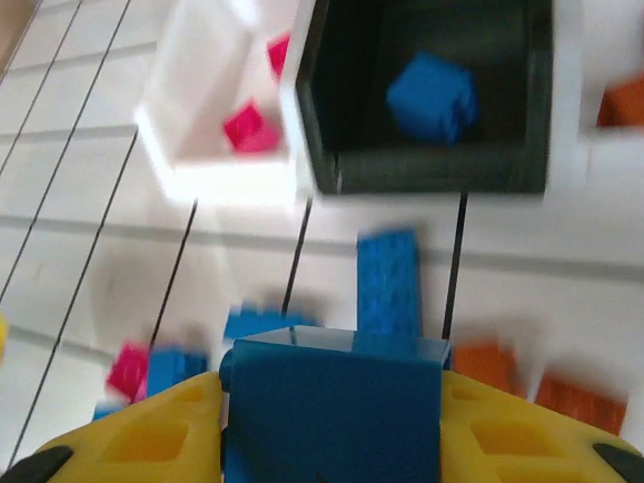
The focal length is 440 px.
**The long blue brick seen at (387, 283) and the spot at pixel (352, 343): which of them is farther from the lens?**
The more distant is the long blue brick seen at (387, 283).

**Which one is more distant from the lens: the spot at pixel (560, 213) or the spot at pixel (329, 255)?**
My answer is the spot at pixel (329, 255).

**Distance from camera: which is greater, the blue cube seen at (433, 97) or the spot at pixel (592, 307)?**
The farther one is the blue cube seen at (433, 97).

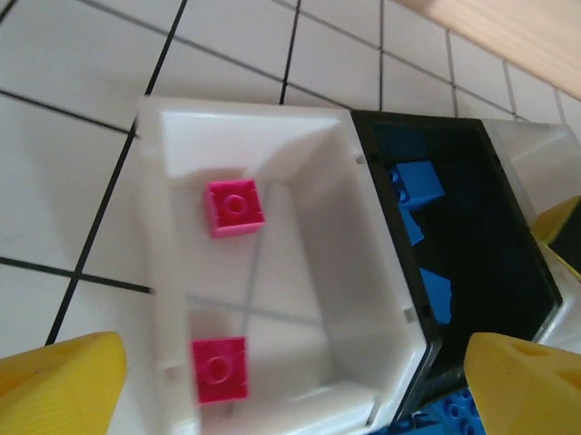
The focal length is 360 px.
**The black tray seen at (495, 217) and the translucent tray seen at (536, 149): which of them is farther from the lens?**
The more distant is the translucent tray.

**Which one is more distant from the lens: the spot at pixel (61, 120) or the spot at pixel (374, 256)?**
My answer is the spot at pixel (61, 120).

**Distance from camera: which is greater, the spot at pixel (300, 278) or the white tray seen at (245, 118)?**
The farther one is the spot at pixel (300, 278).

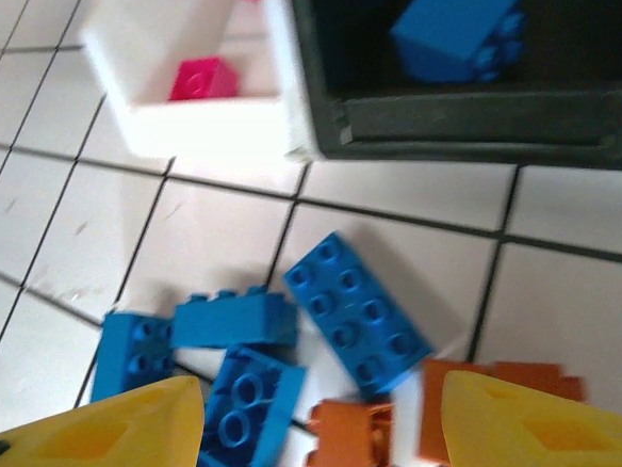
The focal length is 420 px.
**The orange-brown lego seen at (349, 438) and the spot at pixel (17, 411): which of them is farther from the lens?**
The more distant is the spot at pixel (17, 411).

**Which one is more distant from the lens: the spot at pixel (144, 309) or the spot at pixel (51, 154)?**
My answer is the spot at pixel (51, 154).

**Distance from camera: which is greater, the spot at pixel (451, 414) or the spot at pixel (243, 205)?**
The farther one is the spot at pixel (243, 205).

